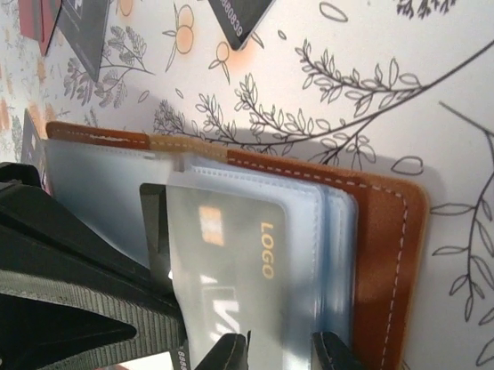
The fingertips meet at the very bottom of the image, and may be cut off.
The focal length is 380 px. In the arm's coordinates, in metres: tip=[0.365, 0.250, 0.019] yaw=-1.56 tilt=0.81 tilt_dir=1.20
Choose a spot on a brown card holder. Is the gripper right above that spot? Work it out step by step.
Brown card holder: at (392, 199)
Where the gripper would land: (296, 346)
Error right in the image ≈ 0.021 m
Error up in the image ≈ 0.039 m
Image right, in the arm's axes = (cos(yaw), sin(yaw)) = (cos(-1.56), sin(-1.56)) = (0.011, -1.000)
Image up, in the arm's axes = (-sin(yaw), cos(yaw)) = (1.000, 0.011)
Move = error right * image right + error up * image up = 0.021 * (0.011, -1.000) + 0.039 * (1.000, 0.011) = (0.039, -0.021) m
Target = tip + move = (0.365, 0.250) + (0.039, -0.021) = (0.404, 0.229) m
Distance to move = sqrt(0.039^2 + (-0.021)^2) = 0.044 m
Lined up (within 0.02 m)? 0.044 >= 0.02, so no
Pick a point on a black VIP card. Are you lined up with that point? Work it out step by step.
Black VIP card: at (238, 24)
Where the gripper would land: (296, 346)
Error right in the image ≈ -0.028 m
Error up in the image ≈ 0.085 m
Image right, in the arm's axes = (cos(yaw), sin(yaw)) = (cos(-1.56), sin(-1.56)) = (0.011, -1.000)
Image up, in the arm's axes = (-sin(yaw), cos(yaw)) = (1.000, 0.011)
Move = error right * image right + error up * image up = -0.028 * (0.011, -1.000) + 0.085 * (1.000, 0.011) = (0.085, 0.029) m
Target = tip + move = (0.365, 0.250) + (0.085, 0.029) = (0.450, 0.279) m
Distance to move = sqrt(0.085^2 + 0.029^2) = 0.090 m
Lined up (within 0.02 m)? 0.090 >= 0.02, so no
